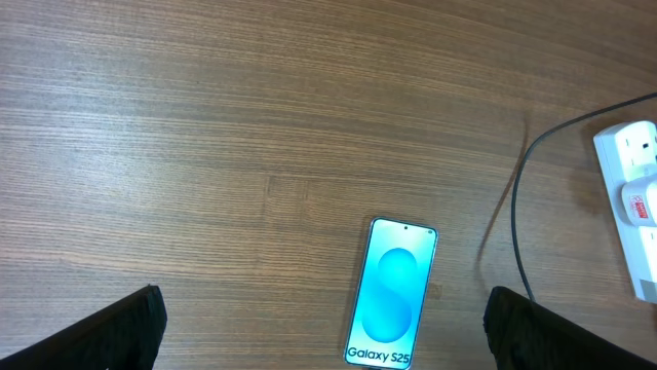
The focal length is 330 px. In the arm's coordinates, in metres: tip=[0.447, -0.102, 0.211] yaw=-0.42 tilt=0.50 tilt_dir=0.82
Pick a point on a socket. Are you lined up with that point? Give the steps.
Socket: pixel (626, 142)
Going straight down, the gripper lands at: (286, 223)
Gap right in the picture: about 0.358 m
Gap up in the picture: about 0.088 m
Picture right, in the arm's axes = (cos(yaw), sin(yaw)) = (cos(-0.42), sin(-0.42)) = (0.913, -0.408)
Picture up, in the arm's axes = (-sin(yaw), cos(yaw)) = (0.408, 0.913)
Move = gap right * picture right + gap up * picture up = 0.358 * (0.913, -0.408) + 0.088 * (0.408, 0.913) = (0.363, -0.066) m
Target = tip + move = (0.447, -0.102) + (0.363, -0.066) = (0.810, -0.168) m
Distance to move = sqrt(0.363^2 + (-0.066)^2) = 0.369 m
Lined up (within 0.02 m)? 0.369 >= 0.02, so no
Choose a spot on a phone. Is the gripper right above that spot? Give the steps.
Phone: pixel (402, 242)
Going straight down, the gripper lands at: (286, 223)
Gap right in the picture: about 0.114 m
Gap up in the picture: about -0.017 m
Picture right, in the arm's axes = (cos(yaw), sin(yaw)) = (cos(-0.42), sin(-0.42)) = (0.913, -0.408)
Picture up, in the arm's axes = (-sin(yaw), cos(yaw)) = (0.408, 0.913)
Move = gap right * picture right + gap up * picture up = 0.114 * (0.913, -0.408) + (-0.017) * (0.408, 0.913) = (0.097, -0.062) m
Target = tip + move = (0.447, -0.102) + (0.097, -0.062) = (0.544, -0.164) m
Distance to move = sqrt(0.097^2 + (-0.062)^2) = 0.115 m
Lined up (within 0.02 m)? 0.115 >= 0.02, so no
